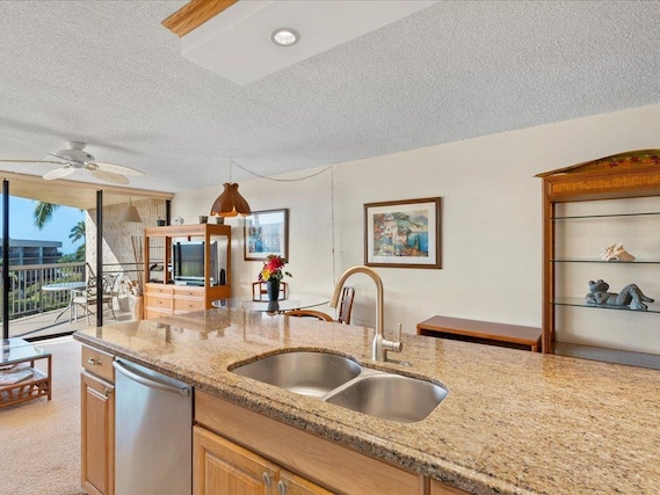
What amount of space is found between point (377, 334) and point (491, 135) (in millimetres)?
2449

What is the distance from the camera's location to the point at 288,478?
998 millimetres

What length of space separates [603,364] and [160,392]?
5.74 feet

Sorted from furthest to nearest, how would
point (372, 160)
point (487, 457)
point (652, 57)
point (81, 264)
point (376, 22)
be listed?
point (81, 264) > point (372, 160) > point (652, 57) > point (376, 22) > point (487, 457)

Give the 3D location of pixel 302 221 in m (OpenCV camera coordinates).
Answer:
(-0.36, -0.32, 4.42)

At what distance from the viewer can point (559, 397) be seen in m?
1.09

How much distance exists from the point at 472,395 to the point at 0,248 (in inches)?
222

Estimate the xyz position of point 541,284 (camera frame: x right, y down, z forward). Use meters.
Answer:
(1.68, 0.30, 2.88)

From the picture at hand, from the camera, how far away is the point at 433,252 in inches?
135

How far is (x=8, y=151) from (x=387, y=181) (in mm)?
3754

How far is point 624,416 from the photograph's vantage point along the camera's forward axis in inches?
38.2

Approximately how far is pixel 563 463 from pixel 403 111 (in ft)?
7.61

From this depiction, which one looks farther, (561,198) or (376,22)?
(561,198)

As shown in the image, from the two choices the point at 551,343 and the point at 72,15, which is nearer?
the point at 72,15

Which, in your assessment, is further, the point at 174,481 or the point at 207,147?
the point at 207,147

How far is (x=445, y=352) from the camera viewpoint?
1518 millimetres

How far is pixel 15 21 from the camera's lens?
147cm

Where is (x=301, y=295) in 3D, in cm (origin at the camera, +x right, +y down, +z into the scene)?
(-37, 59, 435)

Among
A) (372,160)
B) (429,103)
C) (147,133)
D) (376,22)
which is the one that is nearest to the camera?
(376,22)

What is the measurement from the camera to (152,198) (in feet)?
19.5

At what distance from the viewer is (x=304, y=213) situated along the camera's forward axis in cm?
439

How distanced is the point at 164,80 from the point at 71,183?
372cm

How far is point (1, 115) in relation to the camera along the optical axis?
2431 millimetres
